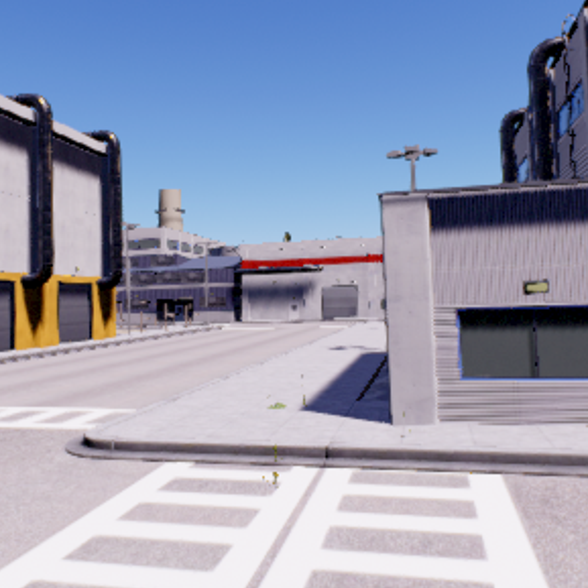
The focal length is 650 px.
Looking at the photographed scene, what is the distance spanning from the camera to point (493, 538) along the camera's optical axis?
27.2 feet

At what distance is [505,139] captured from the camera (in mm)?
47958

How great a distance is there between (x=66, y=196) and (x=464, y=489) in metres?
42.6

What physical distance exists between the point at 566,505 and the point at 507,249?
591cm

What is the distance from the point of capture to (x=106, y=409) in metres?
18.4

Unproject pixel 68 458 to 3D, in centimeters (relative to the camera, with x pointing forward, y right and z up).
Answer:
(1263, -445, -319)

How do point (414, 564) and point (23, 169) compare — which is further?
point (23, 169)

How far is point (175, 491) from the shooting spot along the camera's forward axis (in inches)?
409

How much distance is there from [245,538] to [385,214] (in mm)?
7994

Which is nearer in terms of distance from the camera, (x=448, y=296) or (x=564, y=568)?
(x=564, y=568)

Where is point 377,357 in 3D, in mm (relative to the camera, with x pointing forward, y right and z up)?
(30043, 3652, -2762)

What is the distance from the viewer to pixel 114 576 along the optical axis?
7190 mm

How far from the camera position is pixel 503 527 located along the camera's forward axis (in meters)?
8.66

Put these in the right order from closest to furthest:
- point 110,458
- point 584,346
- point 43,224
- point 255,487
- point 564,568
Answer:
1. point 564,568
2. point 255,487
3. point 110,458
4. point 584,346
5. point 43,224

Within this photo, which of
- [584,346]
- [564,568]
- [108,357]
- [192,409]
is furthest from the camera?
[108,357]

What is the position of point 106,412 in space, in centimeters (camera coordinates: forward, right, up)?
(1805, -528, -325)

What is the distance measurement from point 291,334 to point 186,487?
149 feet

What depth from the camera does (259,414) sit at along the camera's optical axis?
15.7 meters

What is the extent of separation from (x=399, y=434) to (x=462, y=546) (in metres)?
5.11

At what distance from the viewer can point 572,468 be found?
1118cm

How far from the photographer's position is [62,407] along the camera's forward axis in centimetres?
1891

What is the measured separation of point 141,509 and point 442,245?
27.1 feet

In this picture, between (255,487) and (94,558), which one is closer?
(94,558)
